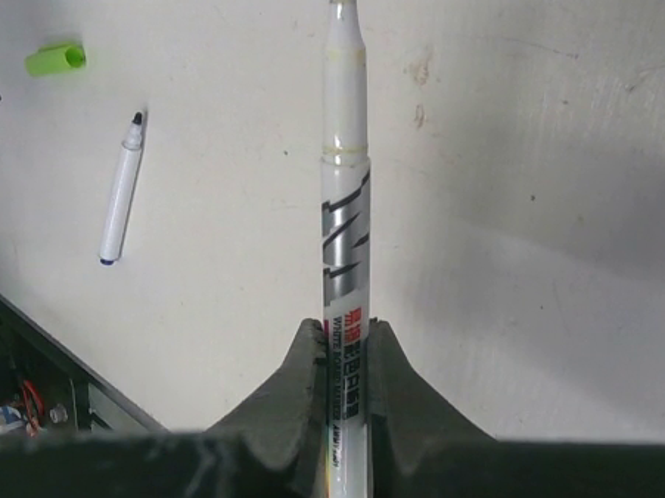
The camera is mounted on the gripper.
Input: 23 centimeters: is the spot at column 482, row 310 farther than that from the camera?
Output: Nope.
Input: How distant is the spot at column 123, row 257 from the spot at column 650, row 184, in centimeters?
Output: Approx. 25.1 centimeters.
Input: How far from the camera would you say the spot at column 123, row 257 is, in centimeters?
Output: Approx. 30.2 centimeters.
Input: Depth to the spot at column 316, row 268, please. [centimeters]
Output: Approx. 21.1 centimeters.
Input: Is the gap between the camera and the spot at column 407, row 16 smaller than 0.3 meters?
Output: Yep.
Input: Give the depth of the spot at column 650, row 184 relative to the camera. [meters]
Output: Approx. 0.132 meters.
